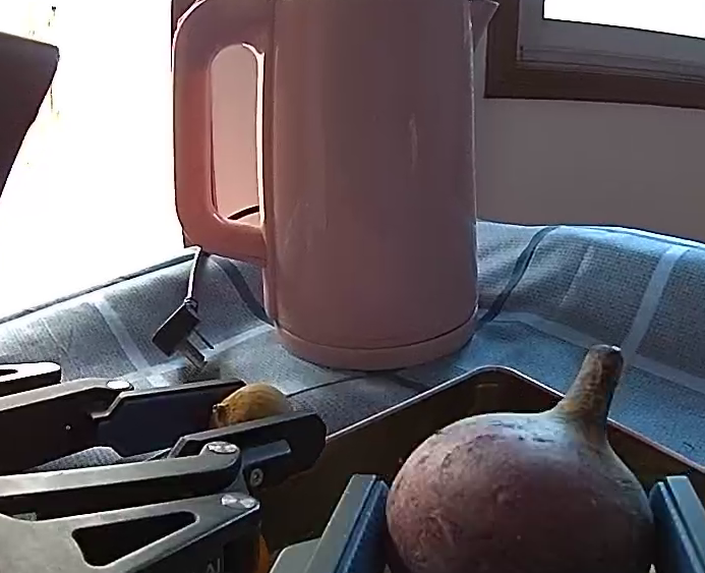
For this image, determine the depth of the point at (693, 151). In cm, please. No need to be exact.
about 115 cm

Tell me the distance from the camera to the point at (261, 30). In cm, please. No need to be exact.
about 34 cm

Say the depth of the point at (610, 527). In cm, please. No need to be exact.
about 9 cm

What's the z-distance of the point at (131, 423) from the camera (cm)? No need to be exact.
about 17 cm

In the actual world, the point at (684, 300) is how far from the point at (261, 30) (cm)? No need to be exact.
about 30 cm

